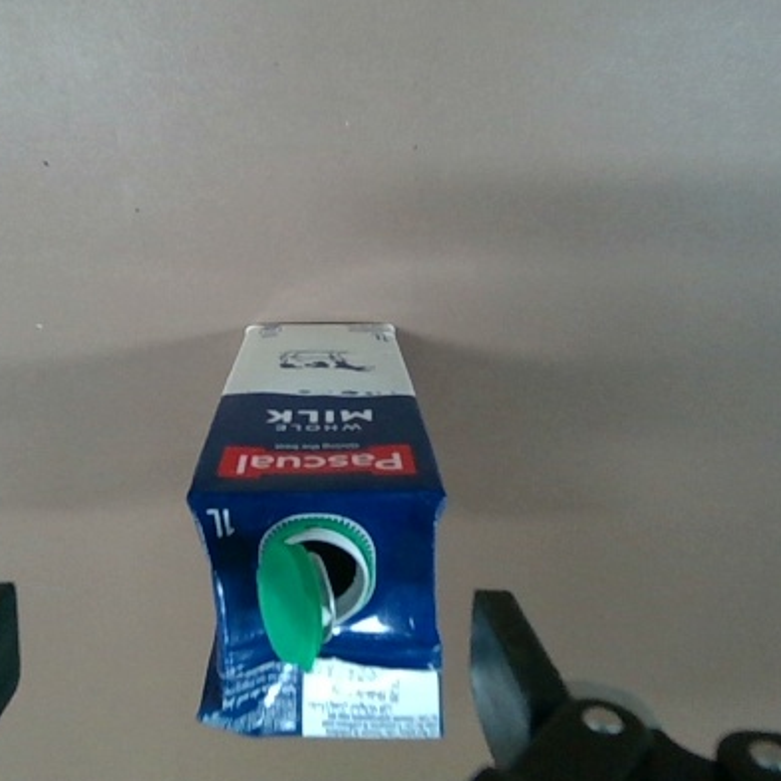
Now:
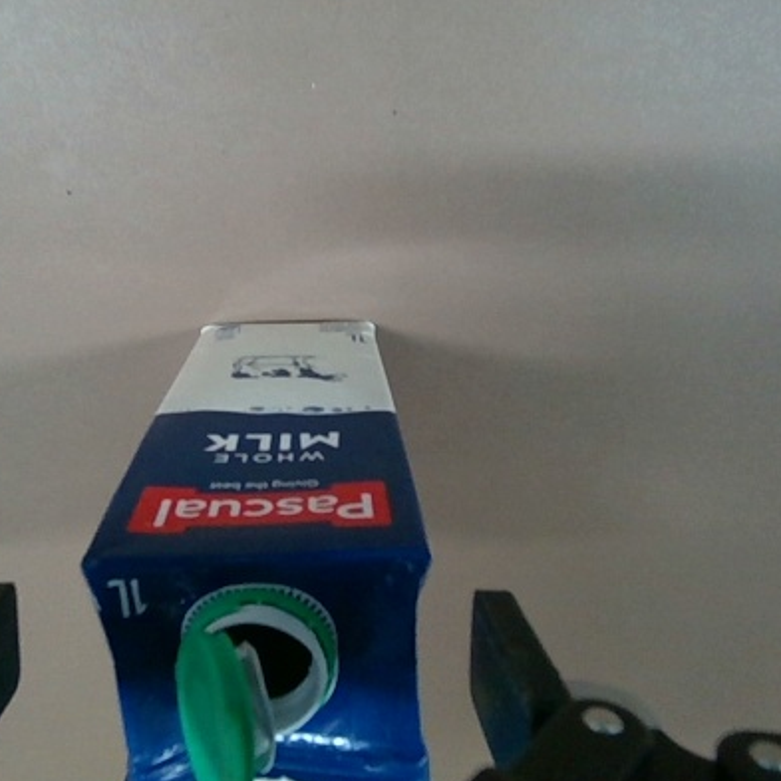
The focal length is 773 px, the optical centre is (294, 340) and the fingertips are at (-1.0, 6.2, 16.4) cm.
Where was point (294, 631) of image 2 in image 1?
[346, 546]
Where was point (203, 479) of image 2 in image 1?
[269, 442]
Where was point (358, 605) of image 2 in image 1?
[392, 530]
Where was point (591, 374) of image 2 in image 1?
[584, 371]
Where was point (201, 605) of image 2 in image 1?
[275, 529]
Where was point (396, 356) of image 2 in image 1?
[413, 353]
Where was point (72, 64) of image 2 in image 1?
[143, 102]
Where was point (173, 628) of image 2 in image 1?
[254, 546]
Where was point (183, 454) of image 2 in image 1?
[250, 424]
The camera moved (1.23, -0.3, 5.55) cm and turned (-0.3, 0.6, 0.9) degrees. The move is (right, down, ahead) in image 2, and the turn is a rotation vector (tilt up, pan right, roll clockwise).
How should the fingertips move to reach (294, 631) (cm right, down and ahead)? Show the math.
In image 1: (346, 546)
Lens distortion: small
Without the rotation = (346, 546) rotated by (0.3, -0.6, -0.9) degrees = (341, 541)
Disparity in y = 541 - 631 = -90 px
Pixels from centre = 541 - 340 = 201 px
Depth = (focal length × move down - pixels from centre × move ahead) / disparity = (773 × (-0.3) - 201 × 5.55) / (-90) = (-231.9 - 1115.55) / (-90) = -1347.45 / (-90) = 15.0 cm
Right of the camera = (x - centre x) × depth / focal length = (294 - 294) × 15.0 / 773 = 0.0 cm
Down from the camera = (y - centre y) × depth / focal length = (631 - 340) × 15.0 / 773 = 5.6 cm
From the fingertips = (right, down, depth) - fingertips = (0.0, 5.6, 15.0) - (-1.0, 6.2, 16.4) = (1.0, -0.6, -1.4) cm
Between the fingers? yes
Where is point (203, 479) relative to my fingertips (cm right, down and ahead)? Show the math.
In image 1: (269, 442)
Lens distortion: small
Without the rotation = (269, 442) rotated by (0.3, -0.6, -0.9) degrees = (262, 438)
Disparity in x = 262 - 203 = 59 px
Pixels from centre = 262 - 294 = -32 px
Depth = (focal length × move right - pixels from centre × move ahead) / disparity = (773 × 1.23 - (-32) × 5.55) / 59 = (950.79 - (-177.6)) / 59 = 1128.39 / 59 = 19.1 cm
Right of the camera = (x - centre x) × depth / focal length = (203 - 294) × 19.1 / 773 = -2.2 cm
Down from the camera = (y - centre y) × depth / focal length = (479 - 340) × 19.1 / 773 = 3.4 cm
From the fingertips = (right, down, depth) - fingertips = (-2.2, 3.4, 19.1) - (-1.0, 6.2, 16.4) = (-1.2, -2.8, 2.7) cm
Between the fingers? no
